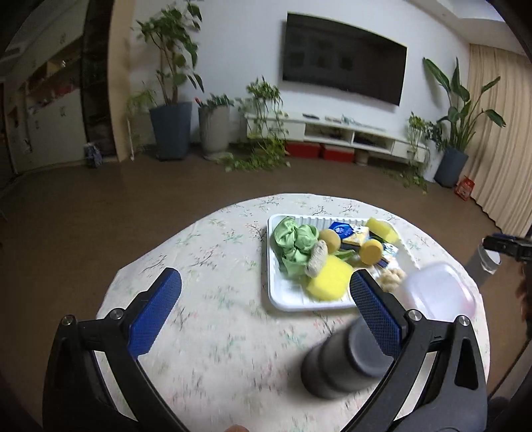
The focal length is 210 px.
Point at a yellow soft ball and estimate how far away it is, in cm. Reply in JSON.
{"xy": [333, 242], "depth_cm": 29.7}
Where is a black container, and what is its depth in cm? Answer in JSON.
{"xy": [349, 362], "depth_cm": 11.3}
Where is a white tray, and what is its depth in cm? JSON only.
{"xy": [287, 294], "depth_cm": 27.5}
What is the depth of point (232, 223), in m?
0.400
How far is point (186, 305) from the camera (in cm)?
24.9
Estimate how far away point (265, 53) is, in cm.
149.7
